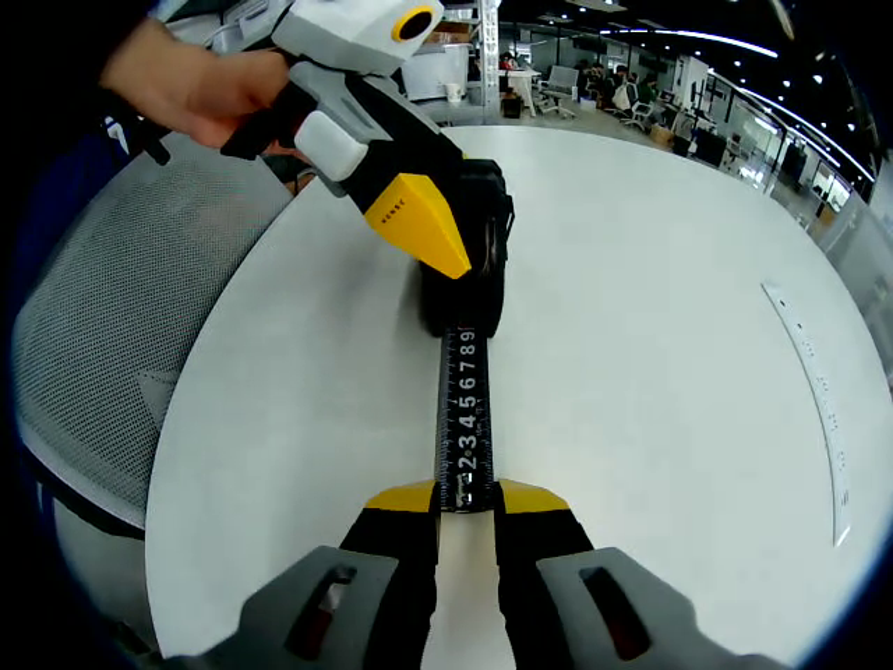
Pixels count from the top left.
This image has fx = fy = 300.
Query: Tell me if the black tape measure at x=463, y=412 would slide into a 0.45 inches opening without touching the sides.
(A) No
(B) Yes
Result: (A) No
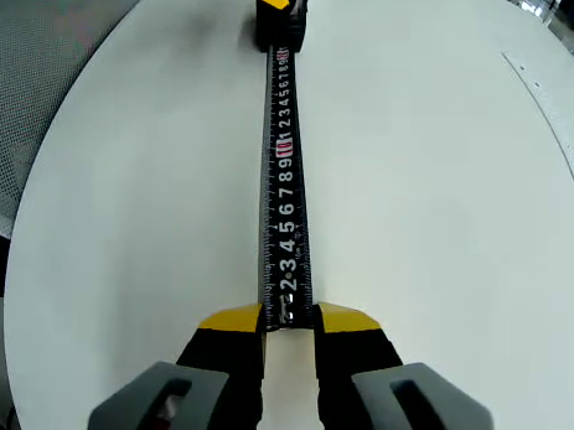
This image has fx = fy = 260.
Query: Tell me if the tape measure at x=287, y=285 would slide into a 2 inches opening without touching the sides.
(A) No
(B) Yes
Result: (B) Yes
